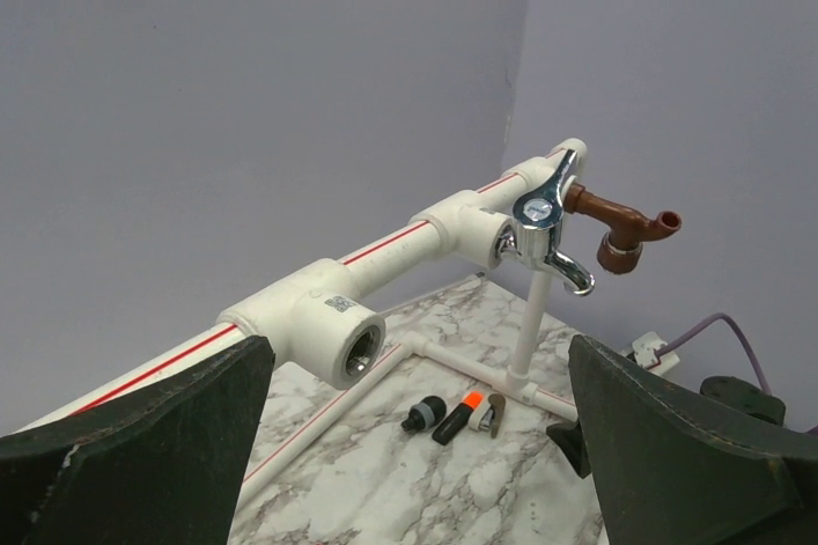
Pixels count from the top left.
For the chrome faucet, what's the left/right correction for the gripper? Right: 0.06 meters
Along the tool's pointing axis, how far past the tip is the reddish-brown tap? About 0.23 meters
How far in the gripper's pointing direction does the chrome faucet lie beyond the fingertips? About 0.13 meters
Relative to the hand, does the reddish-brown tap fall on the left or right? Right
